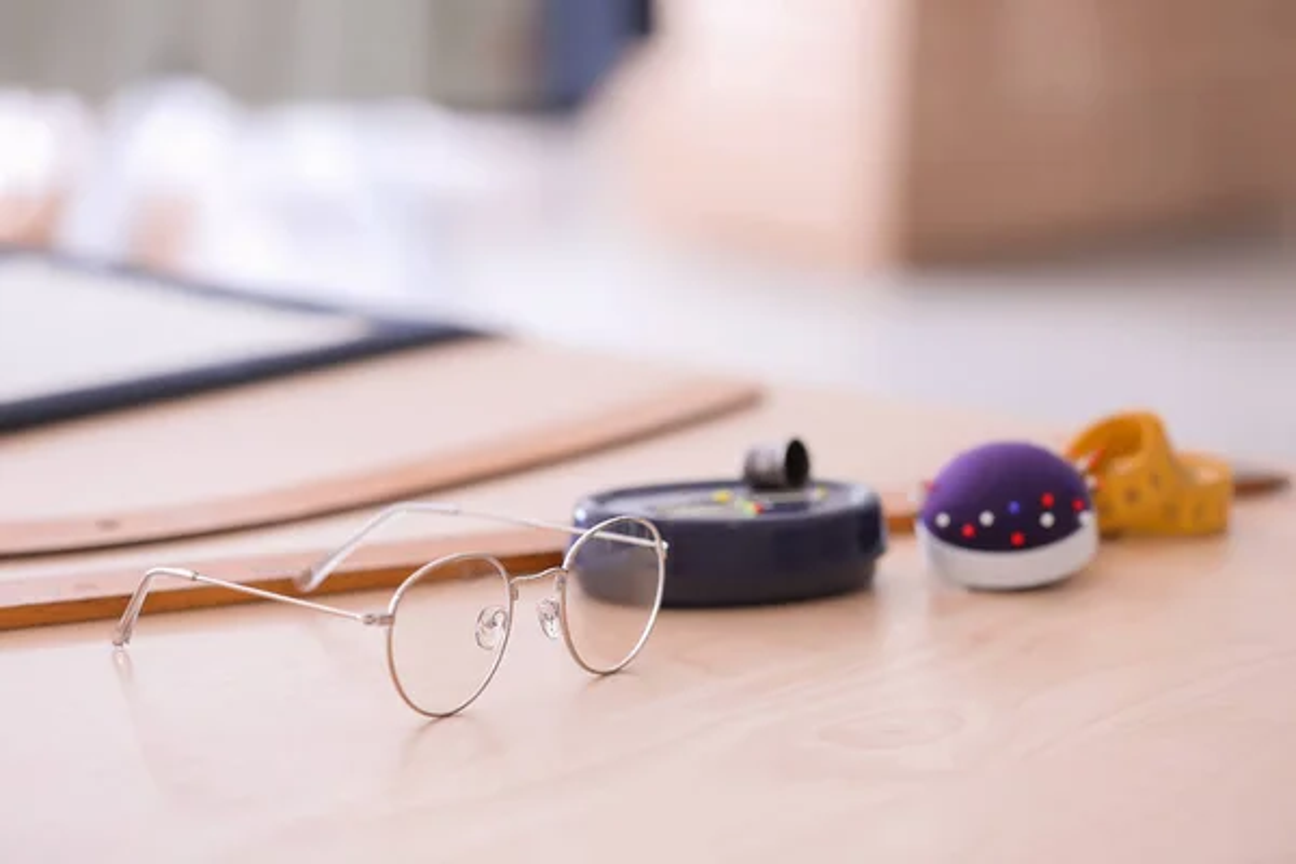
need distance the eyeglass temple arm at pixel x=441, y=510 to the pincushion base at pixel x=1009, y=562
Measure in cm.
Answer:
18.4
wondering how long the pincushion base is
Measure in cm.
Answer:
5.2
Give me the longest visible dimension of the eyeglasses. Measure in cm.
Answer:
15.5
